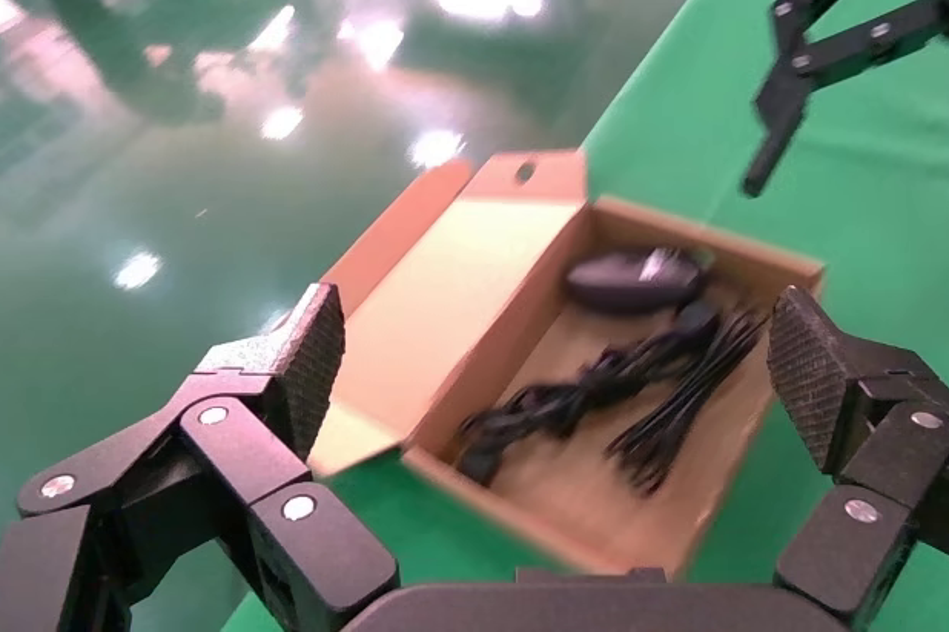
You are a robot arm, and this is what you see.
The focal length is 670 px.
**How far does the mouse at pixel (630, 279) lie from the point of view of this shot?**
It's roughly 492 mm from the lens.

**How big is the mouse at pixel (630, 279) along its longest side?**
Around 104 mm long.

